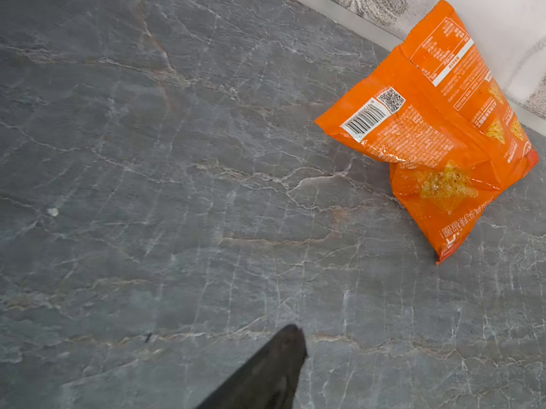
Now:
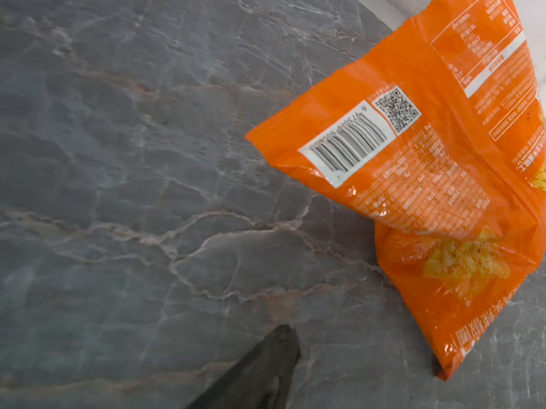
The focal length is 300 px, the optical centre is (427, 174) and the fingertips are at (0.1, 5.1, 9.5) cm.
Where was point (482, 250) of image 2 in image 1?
[458, 181]
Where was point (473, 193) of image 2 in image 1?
[442, 141]
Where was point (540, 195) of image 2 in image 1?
[492, 141]
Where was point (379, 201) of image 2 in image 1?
[382, 147]
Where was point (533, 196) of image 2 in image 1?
[486, 141]
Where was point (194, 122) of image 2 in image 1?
[290, 124]
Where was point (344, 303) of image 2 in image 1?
[375, 216]
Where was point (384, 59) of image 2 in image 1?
[382, 73]
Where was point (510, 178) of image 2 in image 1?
[469, 132]
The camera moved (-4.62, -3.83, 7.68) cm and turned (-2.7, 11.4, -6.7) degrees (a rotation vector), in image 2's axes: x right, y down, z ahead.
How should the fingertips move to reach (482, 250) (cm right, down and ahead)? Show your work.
Same point in image 1: (458, 181)
Lens distortion: small
With the camera's turn undone = (458, 181) rotated by (2.7, -11.4, 6.7) degrees = (398, 167)
Shift in x = 398 - 482 = -84 px
Pixels from centre = 398 - 427 = -29 px
Depth = (focal length * move right - pixels from centre * move ahead) / shift = (300 * (-4.62) - (-29) * 7.68) / (-84) = (-1386 - (-222.72)) / (-84) = -1163.28 / (-84) = 13.8 cm
Right of the camera ≈ 2.5 cm
Down from the camera ≈ 3.3 cm
From the fingertips = (right, down, depth) - fingertips = (2.5, 3.3, 13.8) - (0.1, 5.1, 9.5) = (2.4, -1.8, 4.3) cm
Is that point where the fingertips would close? no
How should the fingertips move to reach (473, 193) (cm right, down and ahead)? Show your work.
Same point in image 1: (442, 141)
Lens distortion: small
With the camera's turn undone = (442, 141) rotated by (2.7, -11.4, 6.7) degrees = (387, 125)
Shift in x = 387 - 473 = -86 px
Pixels from centre = 387 - 427 = -40 px
Depth = (focal length * move right - pixels from centre * move ahead) / shift = (300 * (-4.62) - (-40) * 7.68) / (-86) = (-1386 - (-307.2)) / (-86) = -1078.8 / (-86) = 12.5 cm
Right of the camera = (x - centre x) * depth / focal length = (473 - 427) * 12.5 / 300 = 1.9 cm
Down from the camera = (y - centre y) * depth / focal length = (193 - 174) * 12.5 / 300 = 0.8 cm
From the fingertips = (right, down, depth) - fingertips = (1.9, 0.8, 12.5) - (0.1, 5.1, 9.5) = (1.8, -4.3, 3.0) cm
Is that point where the fingertips would close? no
